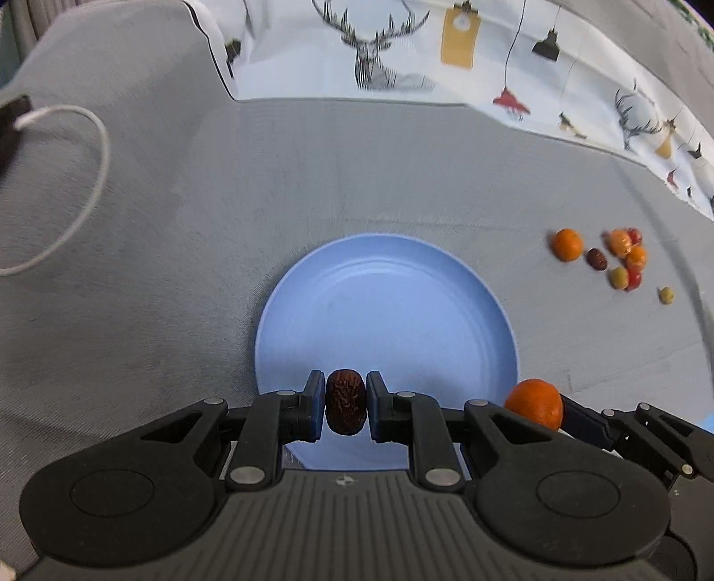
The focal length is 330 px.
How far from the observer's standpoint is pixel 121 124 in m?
0.165

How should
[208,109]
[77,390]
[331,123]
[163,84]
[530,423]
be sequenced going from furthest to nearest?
[331,123], [208,109], [163,84], [77,390], [530,423]

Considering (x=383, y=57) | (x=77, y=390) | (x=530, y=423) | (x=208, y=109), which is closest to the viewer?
(x=530, y=423)

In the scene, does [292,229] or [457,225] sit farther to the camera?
[457,225]

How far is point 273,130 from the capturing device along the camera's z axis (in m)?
0.332

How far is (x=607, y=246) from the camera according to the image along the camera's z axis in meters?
0.346

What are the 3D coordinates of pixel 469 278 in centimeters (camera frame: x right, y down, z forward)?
(9.9, -1.6, 25.9)

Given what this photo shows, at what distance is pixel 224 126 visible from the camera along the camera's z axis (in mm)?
310

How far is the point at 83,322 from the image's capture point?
0.140 meters

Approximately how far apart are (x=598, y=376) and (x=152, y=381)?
1.254 ft

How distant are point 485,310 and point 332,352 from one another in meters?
0.128

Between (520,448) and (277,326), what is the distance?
0.181 meters

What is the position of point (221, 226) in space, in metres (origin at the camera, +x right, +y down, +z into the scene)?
(-0.104, -0.059, 0.255)

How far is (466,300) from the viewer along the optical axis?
0.260m

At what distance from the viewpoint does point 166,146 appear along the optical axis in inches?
8.88

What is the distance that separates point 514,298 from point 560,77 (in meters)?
0.488

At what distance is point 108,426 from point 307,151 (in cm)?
30.7

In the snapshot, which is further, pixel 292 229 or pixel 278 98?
pixel 278 98

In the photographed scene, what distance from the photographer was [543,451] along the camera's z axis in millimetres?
62

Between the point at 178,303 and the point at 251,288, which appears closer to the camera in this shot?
the point at 178,303

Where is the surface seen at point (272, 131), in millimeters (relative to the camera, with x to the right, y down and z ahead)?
(-83, -185, 330)

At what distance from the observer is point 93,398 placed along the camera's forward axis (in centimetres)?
13.0

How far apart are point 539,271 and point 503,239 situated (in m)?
0.051
